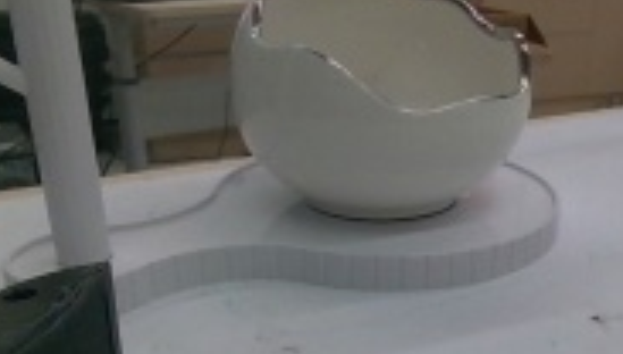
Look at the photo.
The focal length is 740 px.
[INFO] the white post @ (49,52) range from camera (inches): 10.5
[INFO] camera depth of the point at (15,144) (inches): 68.0
[INFO] the point at (566,263) observed depth (inches): 12.3
